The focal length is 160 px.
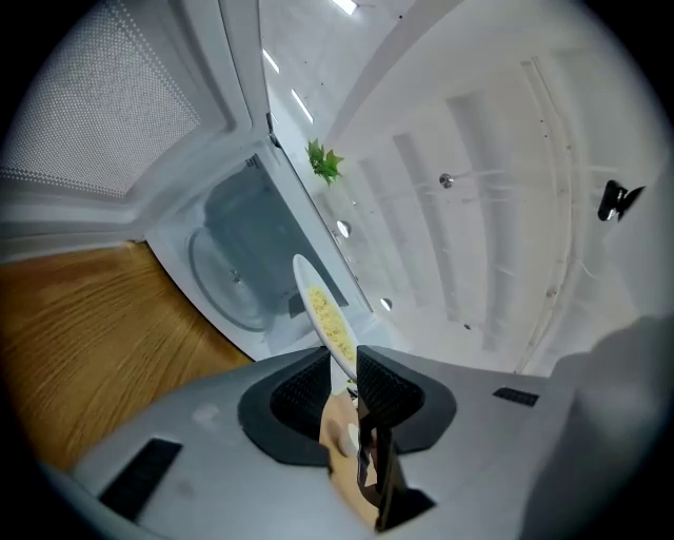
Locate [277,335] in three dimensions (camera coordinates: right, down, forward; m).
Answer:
(-0.127, 0.135, 0.300)

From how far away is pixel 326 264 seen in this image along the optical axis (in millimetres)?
241

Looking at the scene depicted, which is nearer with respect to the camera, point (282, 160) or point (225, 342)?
point (282, 160)

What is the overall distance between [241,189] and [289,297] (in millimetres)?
302

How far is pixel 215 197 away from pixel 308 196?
228mm

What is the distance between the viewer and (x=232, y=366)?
0.23m

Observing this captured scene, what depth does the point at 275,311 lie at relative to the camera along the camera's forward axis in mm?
397

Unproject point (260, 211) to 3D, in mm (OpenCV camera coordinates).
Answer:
(-220, -163, 403)

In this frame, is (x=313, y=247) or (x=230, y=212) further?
(x=230, y=212)

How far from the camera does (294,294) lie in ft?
1.41

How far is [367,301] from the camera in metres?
0.29

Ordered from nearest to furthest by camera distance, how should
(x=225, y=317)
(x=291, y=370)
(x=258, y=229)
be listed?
(x=291, y=370)
(x=225, y=317)
(x=258, y=229)

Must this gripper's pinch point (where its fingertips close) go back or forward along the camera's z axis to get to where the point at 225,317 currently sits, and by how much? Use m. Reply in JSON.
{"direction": "forward", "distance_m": 0.133}

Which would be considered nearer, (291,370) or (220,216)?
(291,370)

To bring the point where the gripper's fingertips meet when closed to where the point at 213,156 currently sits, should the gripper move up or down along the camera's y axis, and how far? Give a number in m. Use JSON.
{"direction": "up", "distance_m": 0.182}

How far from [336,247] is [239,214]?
0.33m

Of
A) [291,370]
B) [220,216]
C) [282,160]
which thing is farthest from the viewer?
[220,216]

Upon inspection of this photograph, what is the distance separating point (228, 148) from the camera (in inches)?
5.19

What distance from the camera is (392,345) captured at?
29.7 centimetres

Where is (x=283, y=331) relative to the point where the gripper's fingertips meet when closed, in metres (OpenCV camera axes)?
(-0.123, 0.074, 0.197)

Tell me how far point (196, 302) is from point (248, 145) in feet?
0.81

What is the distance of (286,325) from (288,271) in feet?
0.64

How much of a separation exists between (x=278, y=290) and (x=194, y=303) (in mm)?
272

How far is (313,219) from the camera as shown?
0.705 feet

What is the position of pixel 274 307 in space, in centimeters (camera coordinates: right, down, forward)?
(-17.8, 10.2, 40.9)

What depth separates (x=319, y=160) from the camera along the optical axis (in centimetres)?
26.2

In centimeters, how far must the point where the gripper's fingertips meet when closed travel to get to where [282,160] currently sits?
22.3
